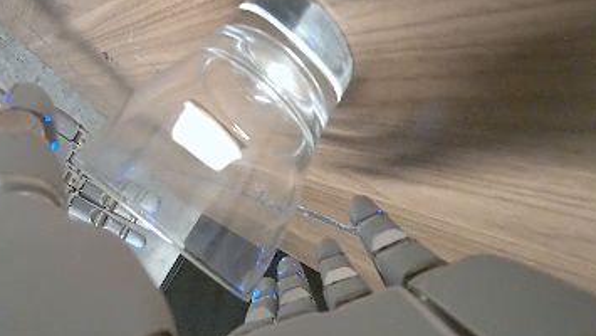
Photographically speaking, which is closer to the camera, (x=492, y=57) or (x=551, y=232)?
(x=492, y=57)

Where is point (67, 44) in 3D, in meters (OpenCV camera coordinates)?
(-0.316, -0.155, 0.492)

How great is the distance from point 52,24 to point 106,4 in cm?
23.1

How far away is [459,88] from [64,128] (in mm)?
380

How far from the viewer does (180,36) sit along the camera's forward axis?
0.264 metres

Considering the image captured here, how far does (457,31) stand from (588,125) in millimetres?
49

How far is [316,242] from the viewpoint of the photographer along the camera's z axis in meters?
0.498

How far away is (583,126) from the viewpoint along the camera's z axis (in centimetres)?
14.1

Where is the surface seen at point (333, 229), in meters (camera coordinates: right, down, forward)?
(0.034, 0.061, 0.401)

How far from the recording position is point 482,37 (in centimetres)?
13.6

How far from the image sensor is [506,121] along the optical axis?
0.515 feet

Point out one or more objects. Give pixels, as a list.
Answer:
- cup (227, 125)

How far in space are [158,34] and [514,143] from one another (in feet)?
0.785

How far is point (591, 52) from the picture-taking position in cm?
12.2

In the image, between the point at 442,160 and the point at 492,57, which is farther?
the point at 442,160

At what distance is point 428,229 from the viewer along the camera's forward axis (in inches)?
10.46

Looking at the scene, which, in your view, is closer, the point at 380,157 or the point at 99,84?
the point at 380,157

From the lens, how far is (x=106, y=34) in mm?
357
